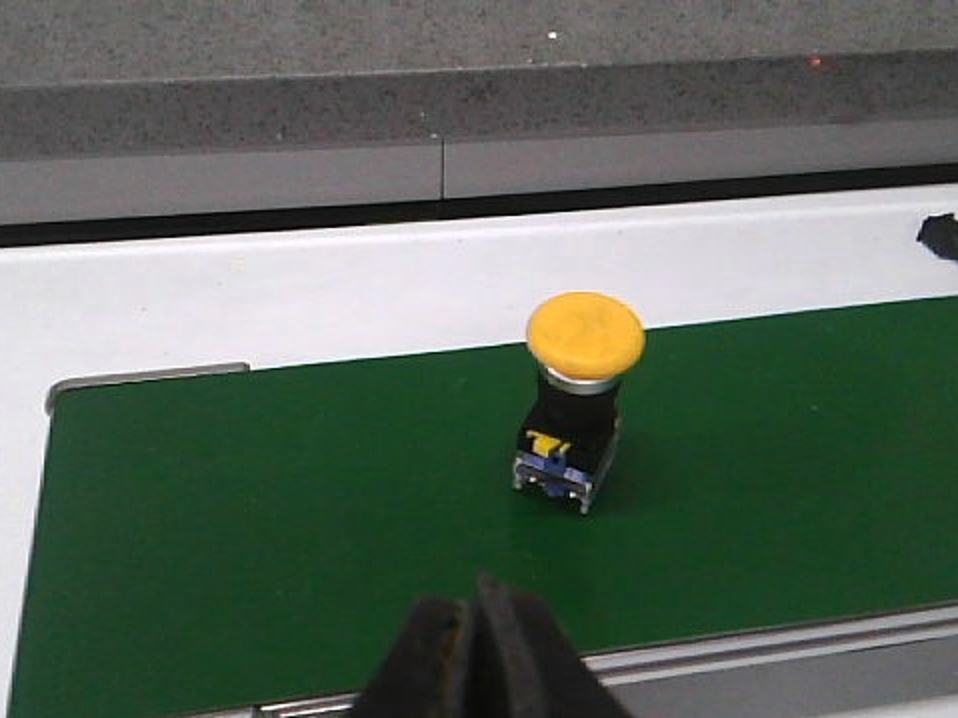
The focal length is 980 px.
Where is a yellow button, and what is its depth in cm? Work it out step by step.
Position in the image: (585, 335)
Endpoints: (527, 336), (643, 336)
Size in the image = 643 - 527 = 116 px
Real size ~ 3.6 cm
Distance = focal length * real size / size in the image = 980 * 3.6 / 116 = 30.4 cm
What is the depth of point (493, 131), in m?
0.548
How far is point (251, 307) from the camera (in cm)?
53.4
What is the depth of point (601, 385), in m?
0.310
